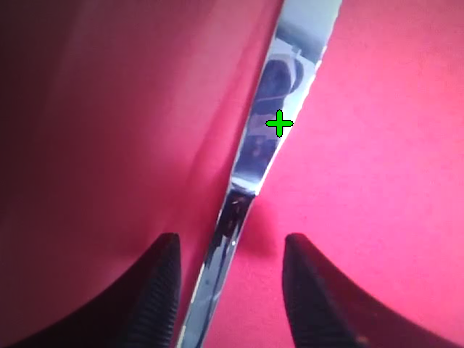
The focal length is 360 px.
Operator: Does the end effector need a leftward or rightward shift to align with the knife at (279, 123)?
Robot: right
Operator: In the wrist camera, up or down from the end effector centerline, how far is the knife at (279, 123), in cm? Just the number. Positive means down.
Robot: -4.3
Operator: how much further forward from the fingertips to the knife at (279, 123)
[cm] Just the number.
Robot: 1.7
